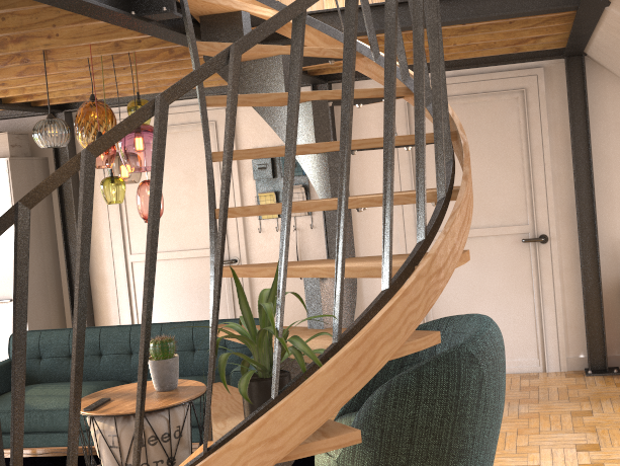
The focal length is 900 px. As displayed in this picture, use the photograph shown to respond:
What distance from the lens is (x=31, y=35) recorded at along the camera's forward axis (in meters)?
4.34

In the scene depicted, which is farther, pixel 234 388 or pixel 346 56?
pixel 234 388

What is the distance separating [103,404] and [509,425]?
2.48 metres

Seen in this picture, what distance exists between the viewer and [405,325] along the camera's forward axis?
2817 mm

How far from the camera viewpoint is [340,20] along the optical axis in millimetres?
4354

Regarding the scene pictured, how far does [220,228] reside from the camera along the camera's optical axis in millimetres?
2599

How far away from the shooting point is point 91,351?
6.07 metres

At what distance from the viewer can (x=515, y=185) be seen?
6.71 metres

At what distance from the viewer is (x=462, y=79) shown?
6.72 metres

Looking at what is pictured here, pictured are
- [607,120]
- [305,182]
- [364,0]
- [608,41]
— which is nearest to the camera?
[364,0]

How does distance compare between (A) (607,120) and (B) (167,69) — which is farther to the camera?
(A) (607,120)

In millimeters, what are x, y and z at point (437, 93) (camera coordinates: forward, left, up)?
(3242, -465, 508)

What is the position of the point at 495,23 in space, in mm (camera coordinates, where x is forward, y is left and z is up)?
(5025, -1052, 1188)

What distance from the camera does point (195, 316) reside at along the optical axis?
744 cm

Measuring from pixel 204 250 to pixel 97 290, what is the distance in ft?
3.36

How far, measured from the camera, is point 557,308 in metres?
6.70

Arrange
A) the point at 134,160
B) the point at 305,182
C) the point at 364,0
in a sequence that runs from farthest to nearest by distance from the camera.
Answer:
the point at 305,182
the point at 134,160
the point at 364,0

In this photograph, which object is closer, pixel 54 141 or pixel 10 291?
pixel 54 141

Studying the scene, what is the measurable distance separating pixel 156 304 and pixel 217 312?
5018 millimetres

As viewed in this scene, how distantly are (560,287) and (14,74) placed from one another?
410 centimetres

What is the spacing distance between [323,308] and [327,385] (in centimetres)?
62

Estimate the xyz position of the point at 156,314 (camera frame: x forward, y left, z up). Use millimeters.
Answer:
(7528, 1269, -674)

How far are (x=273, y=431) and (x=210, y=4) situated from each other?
205 cm
